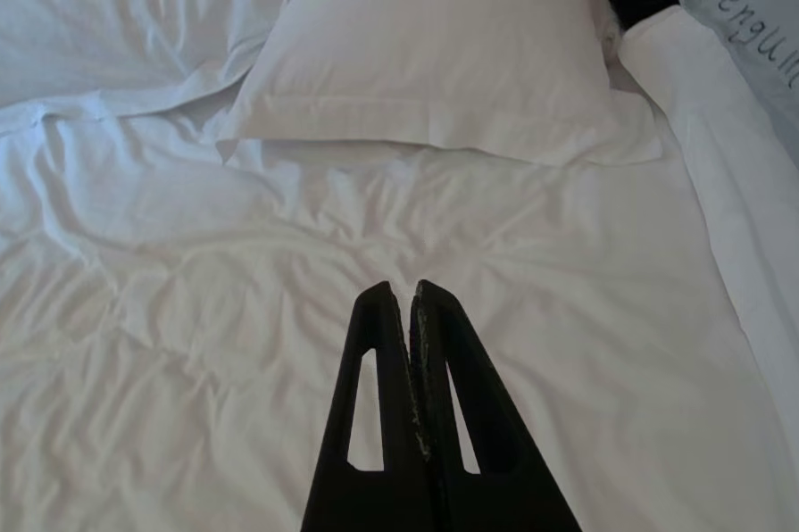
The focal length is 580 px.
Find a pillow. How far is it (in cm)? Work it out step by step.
Position in the image: (450, 74)
Endpoints: (244, 82), (608, 82)
Size in the image = 608 - 244 = 364 px
True size ≈ 40.2 cm
Depth = focal length * true size / size in the image = 580 * 40.2 / 364 = 64.1 cm
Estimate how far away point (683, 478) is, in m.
0.418
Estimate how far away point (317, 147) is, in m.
0.690
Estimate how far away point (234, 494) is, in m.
0.453
